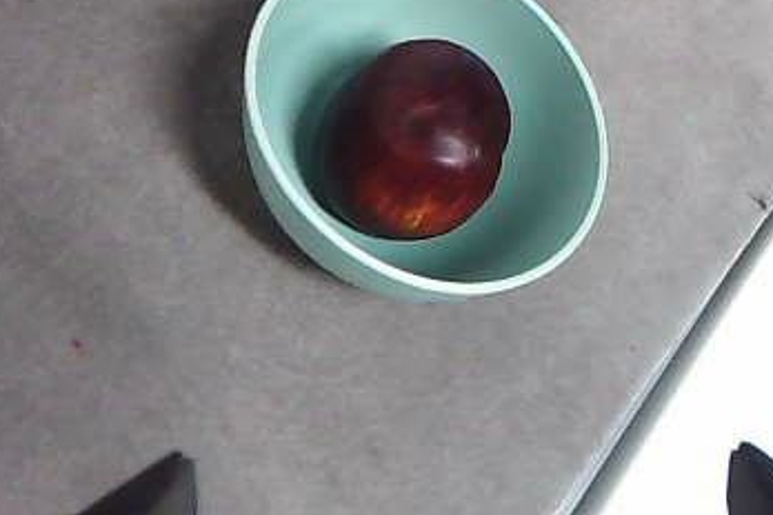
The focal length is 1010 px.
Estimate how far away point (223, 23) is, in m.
0.353
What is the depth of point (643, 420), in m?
0.372
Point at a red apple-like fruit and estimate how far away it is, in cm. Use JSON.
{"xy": [416, 127], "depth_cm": 30.6}
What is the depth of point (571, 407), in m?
0.358
